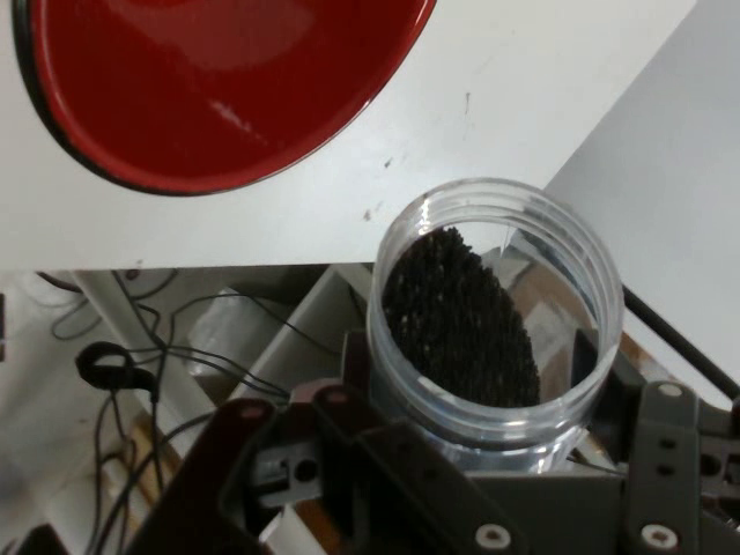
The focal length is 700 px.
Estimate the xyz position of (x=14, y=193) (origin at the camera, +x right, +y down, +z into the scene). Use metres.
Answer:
(-0.138, -0.032, 0.273)

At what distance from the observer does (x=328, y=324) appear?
1.417 meters

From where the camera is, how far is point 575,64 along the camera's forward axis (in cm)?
54.5

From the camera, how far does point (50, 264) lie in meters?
0.313

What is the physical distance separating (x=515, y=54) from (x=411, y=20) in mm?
226

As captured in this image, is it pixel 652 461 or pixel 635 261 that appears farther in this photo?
pixel 635 261

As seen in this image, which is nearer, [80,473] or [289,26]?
[289,26]

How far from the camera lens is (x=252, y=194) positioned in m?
0.378

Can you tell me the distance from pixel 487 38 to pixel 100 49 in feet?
0.877

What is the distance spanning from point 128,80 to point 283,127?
60 millimetres

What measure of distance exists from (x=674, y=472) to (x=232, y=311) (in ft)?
4.779

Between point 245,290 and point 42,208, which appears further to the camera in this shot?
point 245,290

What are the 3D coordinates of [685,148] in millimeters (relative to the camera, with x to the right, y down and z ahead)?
(415, -169, 933)

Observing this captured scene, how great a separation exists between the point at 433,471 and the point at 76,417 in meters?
1.525

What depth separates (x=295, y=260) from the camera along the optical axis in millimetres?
461

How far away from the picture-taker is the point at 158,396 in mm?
625

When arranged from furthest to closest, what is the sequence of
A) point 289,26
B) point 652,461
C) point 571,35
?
point 571,35, point 289,26, point 652,461

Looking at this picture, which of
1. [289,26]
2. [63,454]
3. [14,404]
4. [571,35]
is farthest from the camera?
[63,454]

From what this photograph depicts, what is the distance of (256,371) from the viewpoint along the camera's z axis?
1386 mm

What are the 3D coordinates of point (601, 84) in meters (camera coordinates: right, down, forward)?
(0.201, -0.167, 0.615)

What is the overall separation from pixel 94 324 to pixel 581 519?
4.240ft

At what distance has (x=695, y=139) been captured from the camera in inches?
36.22

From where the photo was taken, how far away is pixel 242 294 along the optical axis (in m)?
1.506
